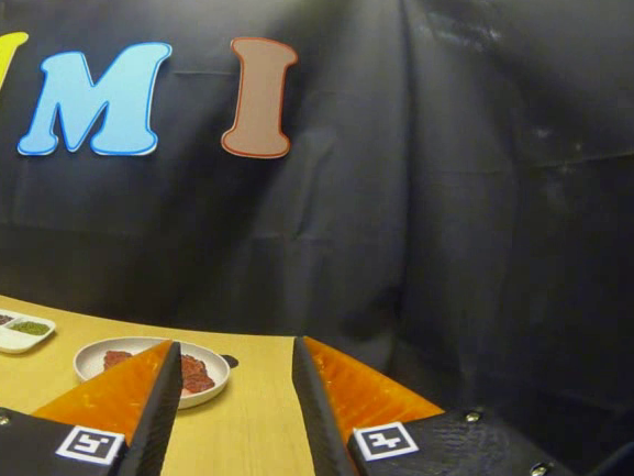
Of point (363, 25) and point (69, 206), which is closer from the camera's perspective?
point (69, 206)

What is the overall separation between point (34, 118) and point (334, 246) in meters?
0.74

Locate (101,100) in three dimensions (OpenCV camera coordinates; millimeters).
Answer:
(-446, -331, 608)

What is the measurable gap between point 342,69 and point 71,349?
0.84m

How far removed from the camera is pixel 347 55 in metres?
0.75

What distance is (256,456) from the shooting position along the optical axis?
27.6 centimetres

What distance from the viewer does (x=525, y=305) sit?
25.03 inches

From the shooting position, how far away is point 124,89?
2.032 ft

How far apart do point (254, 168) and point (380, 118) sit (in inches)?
12.33

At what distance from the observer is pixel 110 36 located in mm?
613

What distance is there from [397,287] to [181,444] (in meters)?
0.58

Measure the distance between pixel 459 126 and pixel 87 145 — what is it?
2.605 feet

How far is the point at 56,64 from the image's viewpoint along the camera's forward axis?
1.900 feet

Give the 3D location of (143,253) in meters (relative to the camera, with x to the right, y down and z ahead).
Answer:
(-0.341, 0.041, 0.657)

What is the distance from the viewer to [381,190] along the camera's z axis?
2.477 ft

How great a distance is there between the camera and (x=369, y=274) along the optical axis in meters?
0.75

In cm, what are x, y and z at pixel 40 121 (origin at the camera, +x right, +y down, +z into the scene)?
(-59.6, -28.5, 57.5)

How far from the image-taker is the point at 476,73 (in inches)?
27.49

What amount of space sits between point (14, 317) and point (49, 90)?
576 millimetres
